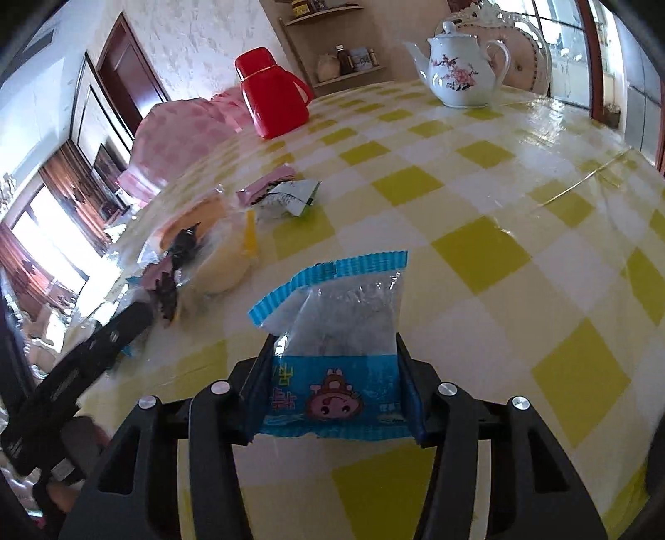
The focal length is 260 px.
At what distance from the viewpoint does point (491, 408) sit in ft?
0.222

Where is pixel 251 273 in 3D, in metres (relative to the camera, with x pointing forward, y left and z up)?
(0.223, 0.075, 0.002)

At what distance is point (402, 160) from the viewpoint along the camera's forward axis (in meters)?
0.268

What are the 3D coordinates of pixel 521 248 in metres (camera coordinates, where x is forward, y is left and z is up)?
(0.144, -0.133, 0.020)

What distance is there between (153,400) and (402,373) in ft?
0.291

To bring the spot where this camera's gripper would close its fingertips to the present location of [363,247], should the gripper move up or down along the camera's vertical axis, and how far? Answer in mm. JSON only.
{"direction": "up", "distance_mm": 58}

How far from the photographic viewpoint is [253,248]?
0.213m

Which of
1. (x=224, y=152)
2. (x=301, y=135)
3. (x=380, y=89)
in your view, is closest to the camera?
(x=301, y=135)

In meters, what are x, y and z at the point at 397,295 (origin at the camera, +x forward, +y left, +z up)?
(0.100, -0.025, -0.008)

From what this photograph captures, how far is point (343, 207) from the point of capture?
24.1 centimetres

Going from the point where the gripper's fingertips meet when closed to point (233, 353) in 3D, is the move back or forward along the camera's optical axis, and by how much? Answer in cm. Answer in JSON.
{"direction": "forward", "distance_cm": 4.2}

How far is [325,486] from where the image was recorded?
0.097 m

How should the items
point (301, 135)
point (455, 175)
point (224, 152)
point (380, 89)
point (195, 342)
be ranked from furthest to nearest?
point (224, 152) → point (380, 89) → point (301, 135) → point (455, 175) → point (195, 342)

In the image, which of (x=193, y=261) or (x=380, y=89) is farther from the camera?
(x=380, y=89)

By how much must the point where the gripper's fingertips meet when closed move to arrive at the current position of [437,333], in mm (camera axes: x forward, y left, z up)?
(4, -57, 4)

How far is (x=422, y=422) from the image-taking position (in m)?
0.063

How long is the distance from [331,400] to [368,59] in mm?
1372

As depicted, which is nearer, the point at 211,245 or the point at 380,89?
the point at 211,245

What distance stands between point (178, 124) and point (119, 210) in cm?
388.1

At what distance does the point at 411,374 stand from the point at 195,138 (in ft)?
4.371

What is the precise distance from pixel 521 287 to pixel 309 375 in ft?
0.445

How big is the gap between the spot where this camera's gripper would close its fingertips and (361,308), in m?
0.040

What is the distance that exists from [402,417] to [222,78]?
5.158ft

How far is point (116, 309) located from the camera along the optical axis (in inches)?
8.07

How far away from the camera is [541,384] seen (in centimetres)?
9.0

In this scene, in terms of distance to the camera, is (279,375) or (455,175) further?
(455,175)

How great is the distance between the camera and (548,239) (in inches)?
5.47
